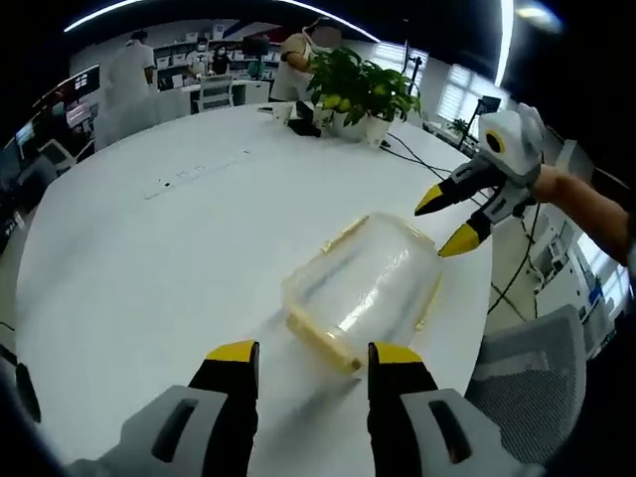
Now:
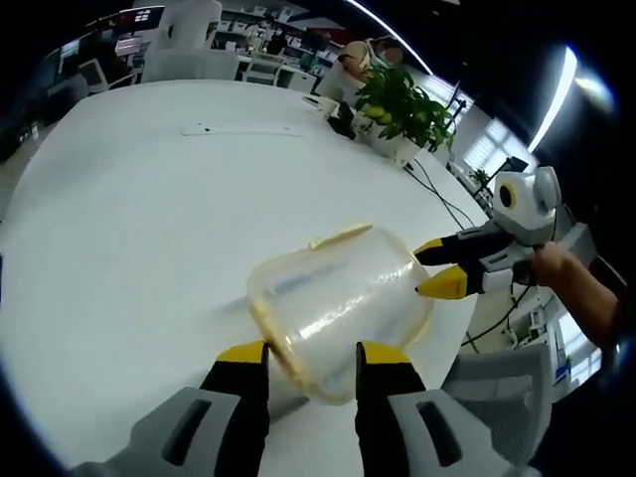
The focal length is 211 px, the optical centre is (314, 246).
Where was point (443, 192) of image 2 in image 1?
[428, 158]
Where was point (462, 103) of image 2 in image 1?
[417, 60]
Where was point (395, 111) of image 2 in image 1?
[351, 94]
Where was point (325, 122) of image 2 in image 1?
[287, 128]
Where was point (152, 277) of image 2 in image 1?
[162, 356]
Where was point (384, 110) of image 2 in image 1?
[340, 97]
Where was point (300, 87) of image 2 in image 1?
[255, 98]
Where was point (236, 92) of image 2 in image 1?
[195, 127]
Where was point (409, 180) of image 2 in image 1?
[390, 158]
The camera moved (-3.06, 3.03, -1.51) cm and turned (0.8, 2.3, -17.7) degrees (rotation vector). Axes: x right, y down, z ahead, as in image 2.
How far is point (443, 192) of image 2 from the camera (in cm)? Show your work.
Match in image 1: (428, 158)
Lens distortion: too large to triangulate
Depth: about 79.0 cm
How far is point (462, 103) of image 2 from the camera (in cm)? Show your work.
Match in image 1: (417, 60)
Lens distortion: too large to triangulate
Depth: about 129.9 cm
